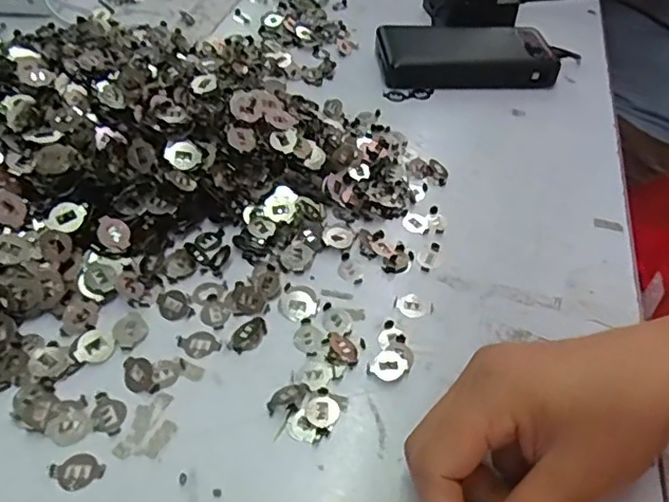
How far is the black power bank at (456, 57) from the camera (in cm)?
53.2
